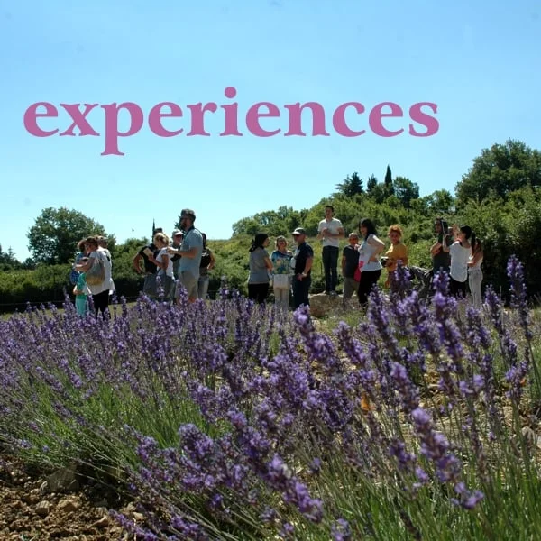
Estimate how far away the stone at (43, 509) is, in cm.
305.2
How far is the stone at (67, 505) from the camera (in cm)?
306.4
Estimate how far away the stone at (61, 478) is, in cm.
331.2
